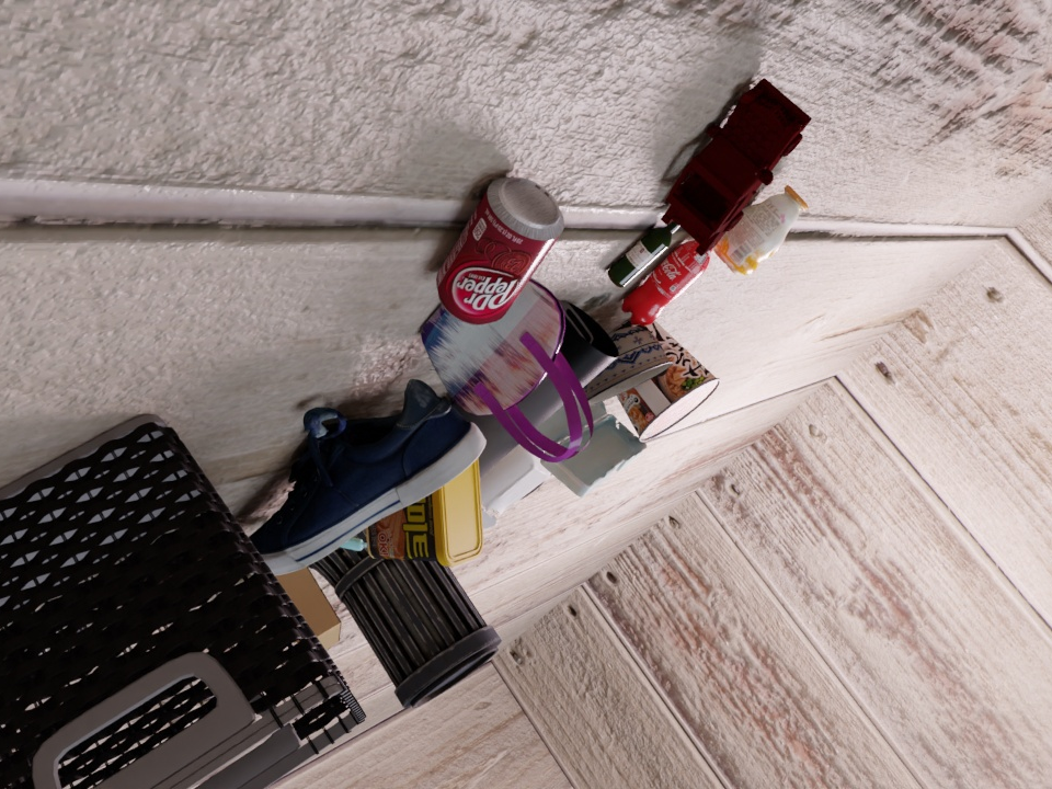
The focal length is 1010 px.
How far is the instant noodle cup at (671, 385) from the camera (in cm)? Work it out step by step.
Edge pixels: (616, 330), (687, 416)
True size ~ 13.9 cm
Size in the image = sqrt((687 - 616)**2 + (416 - 330)**2) = 112 px
Distance = focal length * true size / size in the image = 1010 * 13.9 / 112 = 125.3 cm
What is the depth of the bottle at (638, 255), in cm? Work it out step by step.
Edge pixels: (612, 282), (676, 224)
True size ~ 8.8 cm
Size in the image = sqrt((676 - 612)**2 + (282 - 224)**2) = 86 px
Distance = focal length * true size / size in the image = 1010 * 8.8 / 86 = 103.3 cm
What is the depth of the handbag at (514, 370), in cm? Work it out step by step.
Edge pixels: (526, 282), (571, 456)
True size ~ 15.4 cm
Size in the image = sqrt((571 - 526)**2 + (456 - 282)**2) = 180 px
Distance = focal length * true size / size in the image = 1010 * 15.4 / 180 = 86.4 cm
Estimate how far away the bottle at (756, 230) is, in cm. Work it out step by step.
Edge pixels: (795, 191), (727, 267)
True size ~ 11.5 cm
Size in the image = sqrt((795 - 727)**2 + (267 - 191)**2) = 102 px
Distance = focal length * true size / size in the image = 1010 * 11.5 / 102 = 113.9 cm
